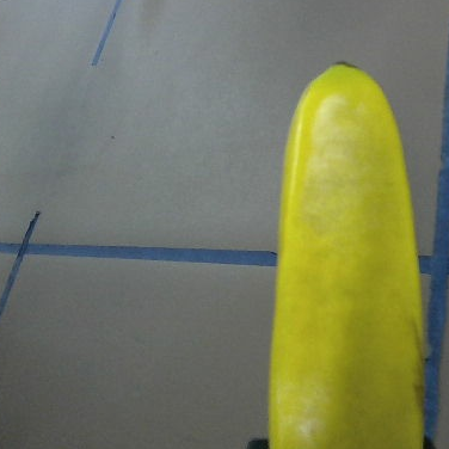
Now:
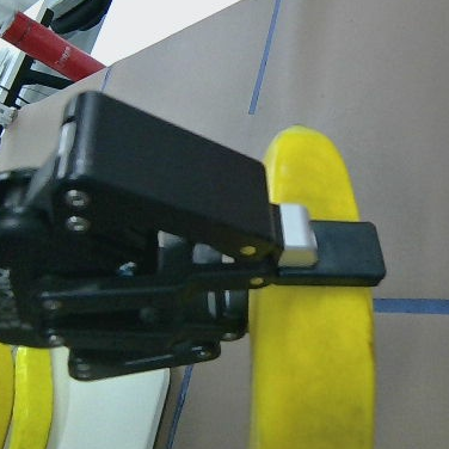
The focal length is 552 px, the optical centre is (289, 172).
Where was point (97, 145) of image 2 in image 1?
moved
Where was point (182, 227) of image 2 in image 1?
moved
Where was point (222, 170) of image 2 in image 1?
moved
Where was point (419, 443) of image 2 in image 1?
[176, 378]
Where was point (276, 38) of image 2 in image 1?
out of view
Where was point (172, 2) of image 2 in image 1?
out of view
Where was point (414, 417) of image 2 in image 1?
[176, 354]
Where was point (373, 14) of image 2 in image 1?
out of view
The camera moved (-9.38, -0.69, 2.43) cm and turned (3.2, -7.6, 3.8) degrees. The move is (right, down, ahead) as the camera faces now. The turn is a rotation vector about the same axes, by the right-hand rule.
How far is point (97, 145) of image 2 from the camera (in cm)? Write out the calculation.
In image 1: it moved, so can't triangulate
Estimated depth ≈ 13.8 cm
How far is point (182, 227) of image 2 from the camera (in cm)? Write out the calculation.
In image 1: it moved, so can't triangulate
Estimated depth ≈ 14.8 cm
